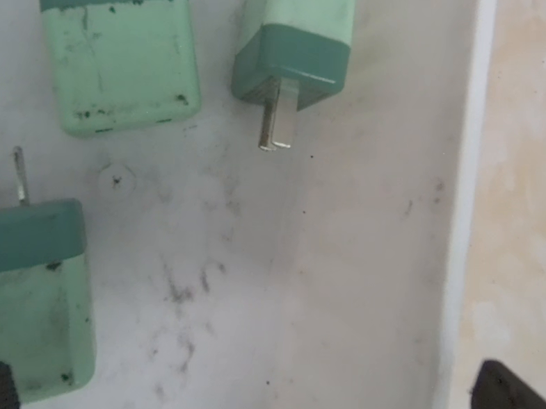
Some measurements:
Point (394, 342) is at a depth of 12 cm.
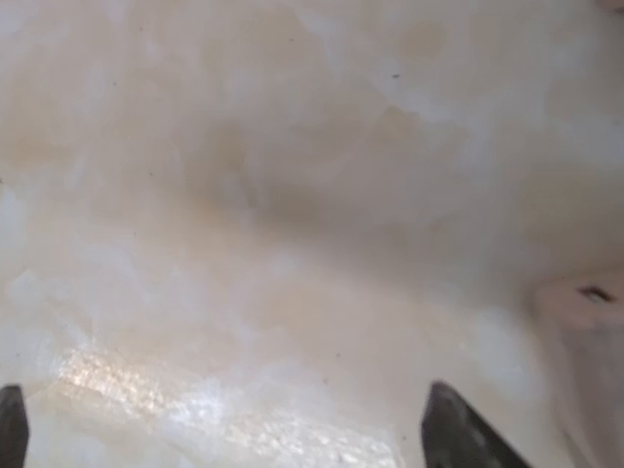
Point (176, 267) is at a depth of 15 cm.
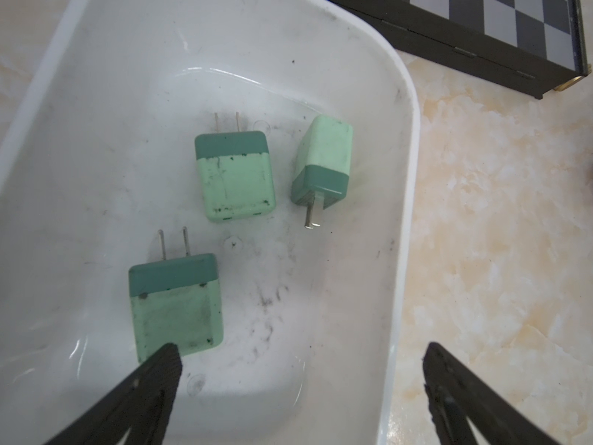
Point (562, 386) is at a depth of 21 cm.
